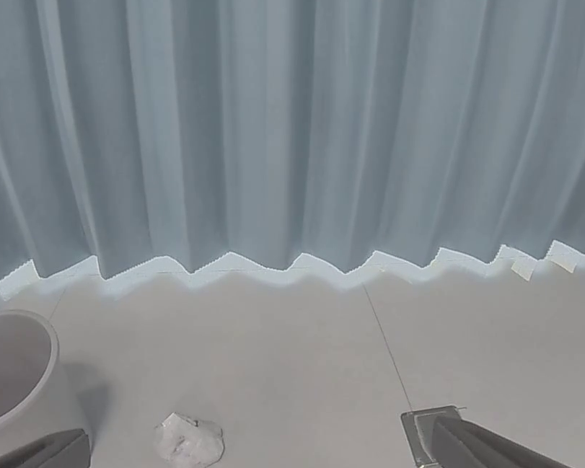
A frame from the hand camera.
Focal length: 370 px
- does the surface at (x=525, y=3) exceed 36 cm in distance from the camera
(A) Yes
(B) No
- A
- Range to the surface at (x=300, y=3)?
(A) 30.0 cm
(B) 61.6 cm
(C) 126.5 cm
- B
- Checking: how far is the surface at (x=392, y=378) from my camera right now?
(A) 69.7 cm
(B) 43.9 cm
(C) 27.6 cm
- A
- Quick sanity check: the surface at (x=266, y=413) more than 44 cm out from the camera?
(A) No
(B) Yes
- B
